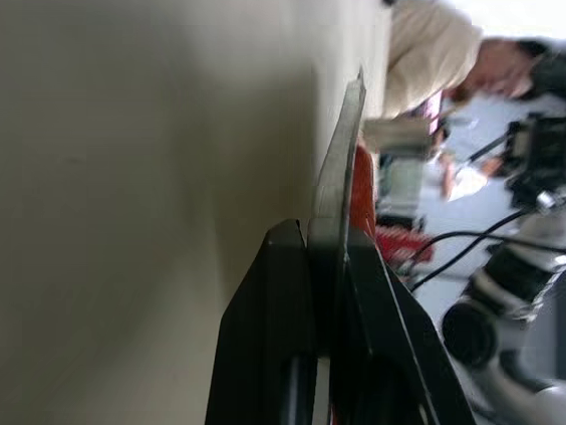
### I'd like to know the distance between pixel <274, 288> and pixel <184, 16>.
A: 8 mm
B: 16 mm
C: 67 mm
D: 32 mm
C: 67 mm

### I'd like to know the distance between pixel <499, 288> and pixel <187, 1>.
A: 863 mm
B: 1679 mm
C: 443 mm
C: 443 mm

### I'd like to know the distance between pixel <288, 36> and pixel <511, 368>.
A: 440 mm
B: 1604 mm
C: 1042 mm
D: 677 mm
A: 440 mm

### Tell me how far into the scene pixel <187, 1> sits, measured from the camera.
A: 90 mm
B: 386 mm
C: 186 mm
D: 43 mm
A: 90 mm

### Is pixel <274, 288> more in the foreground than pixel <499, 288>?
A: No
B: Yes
B: Yes

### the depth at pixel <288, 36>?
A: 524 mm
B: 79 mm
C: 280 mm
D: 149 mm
D: 149 mm

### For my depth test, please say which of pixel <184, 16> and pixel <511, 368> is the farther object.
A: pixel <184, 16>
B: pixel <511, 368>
B: pixel <511, 368>

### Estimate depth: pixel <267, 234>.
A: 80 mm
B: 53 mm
A: 80 mm

